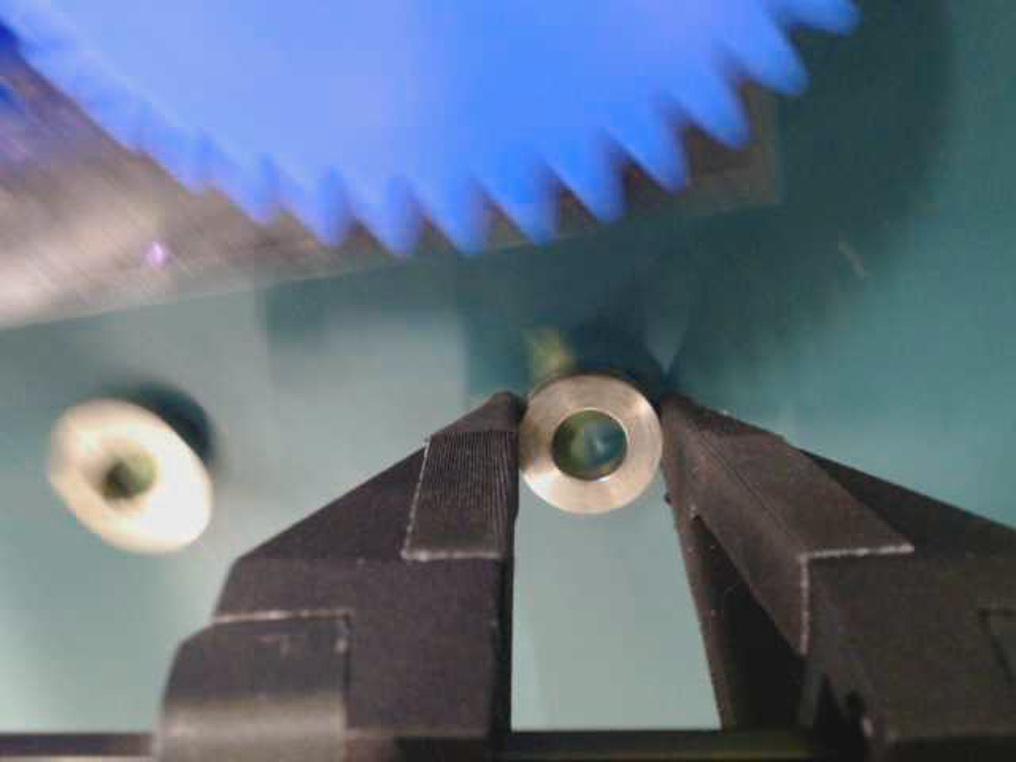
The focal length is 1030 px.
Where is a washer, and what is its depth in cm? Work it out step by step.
Position in the image: (591, 440)
Opposite edges: (591, 375), (591, 513)
Apparent size = 513 − 375 = 138 px
Actual size ≈ 2.3 cm
Distance from the camera = focal length × actual size ÷ apparent size = 1030 × 2.3 ÷ 138 = 17.2 cm
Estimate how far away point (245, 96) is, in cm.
9.5
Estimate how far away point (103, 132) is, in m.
0.138
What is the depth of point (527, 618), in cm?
19.4
